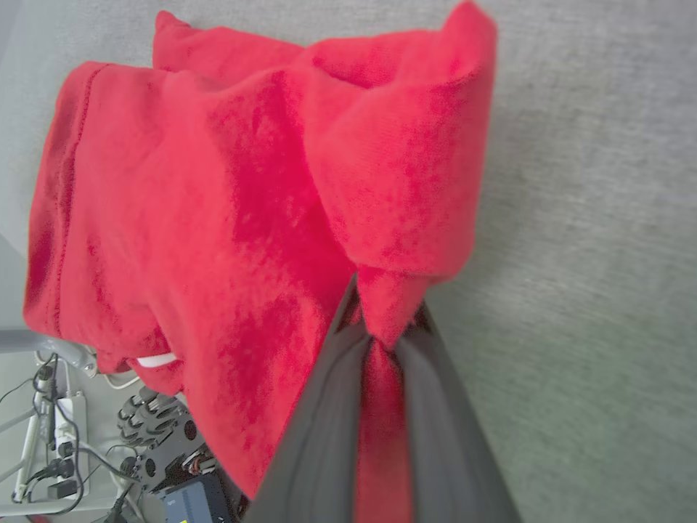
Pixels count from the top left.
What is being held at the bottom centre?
A red cloth
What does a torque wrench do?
It tightens a bolt or nut to a set amount of turning force.
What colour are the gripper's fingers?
Dark grey
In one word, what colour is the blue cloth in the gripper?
Red
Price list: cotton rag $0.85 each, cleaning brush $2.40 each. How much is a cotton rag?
A cotton rag costs $0.85.
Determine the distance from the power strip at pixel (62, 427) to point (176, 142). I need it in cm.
109.3 centimeters
